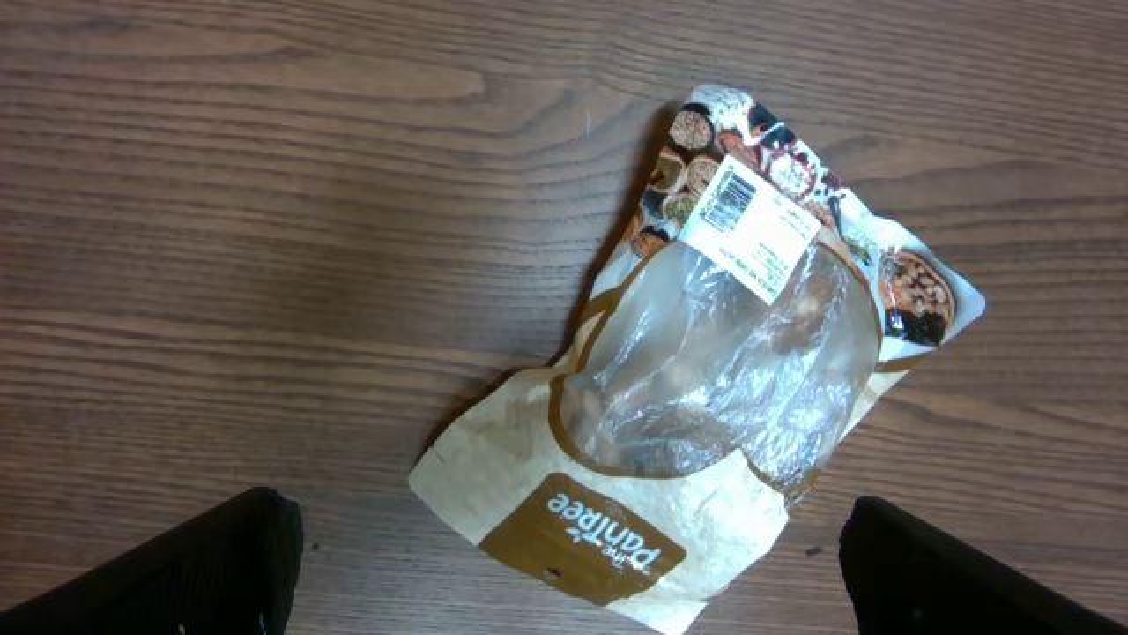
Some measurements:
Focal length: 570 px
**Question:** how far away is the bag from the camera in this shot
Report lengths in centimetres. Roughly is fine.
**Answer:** Estimated at 22 cm.

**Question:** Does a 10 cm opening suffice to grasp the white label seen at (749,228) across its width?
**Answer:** yes

